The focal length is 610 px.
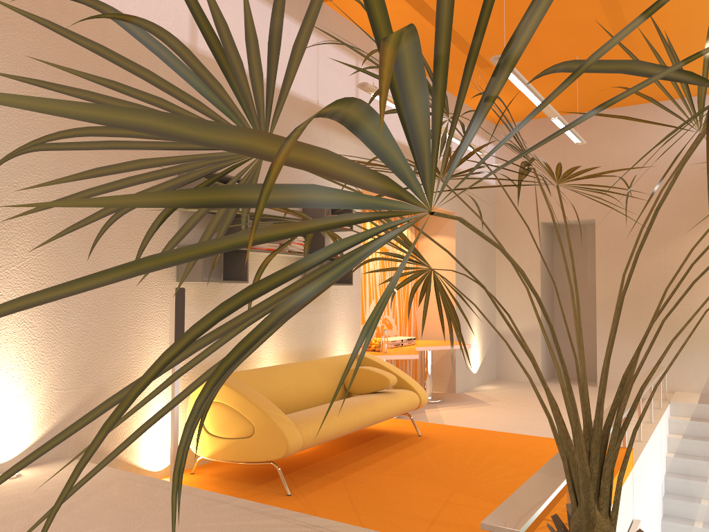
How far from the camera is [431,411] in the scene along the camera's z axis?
24.5 ft

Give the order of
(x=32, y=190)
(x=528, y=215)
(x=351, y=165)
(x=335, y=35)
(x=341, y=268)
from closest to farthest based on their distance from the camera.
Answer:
(x=351, y=165), (x=341, y=268), (x=32, y=190), (x=335, y=35), (x=528, y=215)

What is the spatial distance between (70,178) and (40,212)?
7.76ft

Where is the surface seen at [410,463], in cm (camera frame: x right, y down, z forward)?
(42, 149, 463)

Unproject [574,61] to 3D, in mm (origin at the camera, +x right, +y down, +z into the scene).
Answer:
(286, -266, 798)

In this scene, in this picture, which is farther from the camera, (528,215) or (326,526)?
(528,215)

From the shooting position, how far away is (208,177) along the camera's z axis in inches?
179

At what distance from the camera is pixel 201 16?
1.36m

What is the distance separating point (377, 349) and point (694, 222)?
5236 mm

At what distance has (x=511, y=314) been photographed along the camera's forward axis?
401 inches

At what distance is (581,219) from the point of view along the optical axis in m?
9.70

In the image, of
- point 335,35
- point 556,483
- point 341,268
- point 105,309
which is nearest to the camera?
point 341,268

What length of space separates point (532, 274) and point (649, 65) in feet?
31.0

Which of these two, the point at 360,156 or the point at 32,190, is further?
the point at 360,156

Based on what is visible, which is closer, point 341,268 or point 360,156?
point 341,268

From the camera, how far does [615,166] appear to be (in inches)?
371

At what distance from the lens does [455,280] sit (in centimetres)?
885

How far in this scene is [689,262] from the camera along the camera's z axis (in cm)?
885

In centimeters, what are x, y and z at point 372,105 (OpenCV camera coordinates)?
(20, -179, 686)

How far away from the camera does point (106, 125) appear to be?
1.09ft

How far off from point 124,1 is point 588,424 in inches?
151

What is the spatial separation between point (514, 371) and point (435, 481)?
20.6 feet

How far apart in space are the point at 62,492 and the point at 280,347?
16.3 ft
